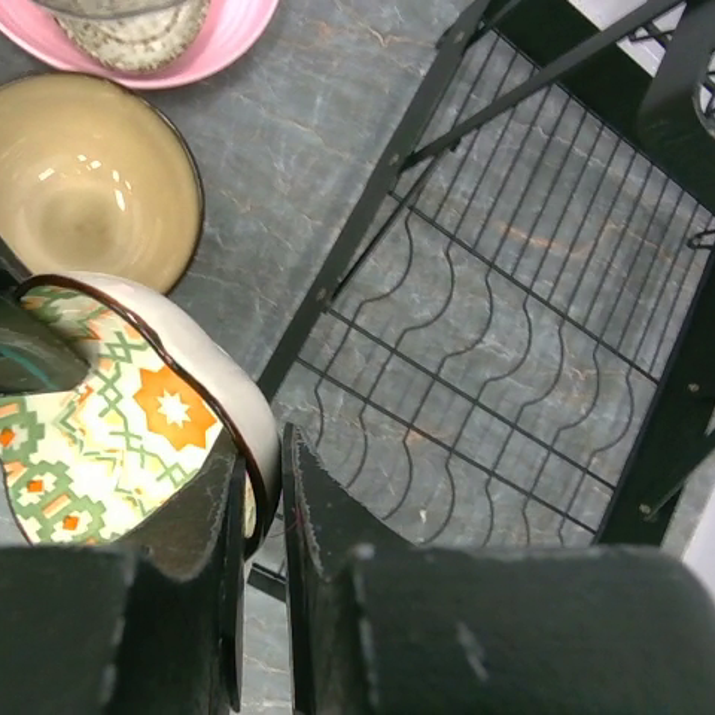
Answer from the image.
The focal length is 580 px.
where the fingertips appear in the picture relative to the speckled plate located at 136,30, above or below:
below
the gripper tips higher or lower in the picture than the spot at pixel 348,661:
higher
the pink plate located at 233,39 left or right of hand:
left
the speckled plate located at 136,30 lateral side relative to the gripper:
left
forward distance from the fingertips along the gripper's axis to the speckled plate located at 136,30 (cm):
29.8
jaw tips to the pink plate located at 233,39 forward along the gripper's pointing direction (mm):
301
